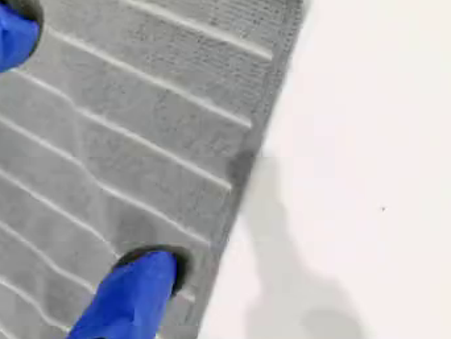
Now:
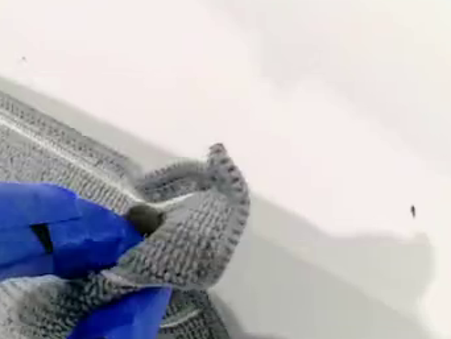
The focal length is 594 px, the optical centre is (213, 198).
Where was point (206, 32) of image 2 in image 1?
out of view
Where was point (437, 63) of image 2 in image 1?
out of view
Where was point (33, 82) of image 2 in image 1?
out of view
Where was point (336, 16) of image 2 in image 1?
out of view
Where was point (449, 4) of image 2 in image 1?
out of view
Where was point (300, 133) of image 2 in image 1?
out of view
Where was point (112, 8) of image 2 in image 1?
out of view
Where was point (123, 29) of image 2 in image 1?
out of view
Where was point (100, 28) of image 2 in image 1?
out of view
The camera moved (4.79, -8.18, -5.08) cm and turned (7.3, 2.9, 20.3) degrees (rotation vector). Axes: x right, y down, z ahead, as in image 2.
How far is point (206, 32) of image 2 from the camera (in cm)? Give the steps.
In image 1: out of view, so can't triangulate
Depth by eye ≈ 19.0 cm
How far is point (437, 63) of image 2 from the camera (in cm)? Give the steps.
In image 1: out of view, so can't triangulate
Depth by eye ≈ 16.2 cm
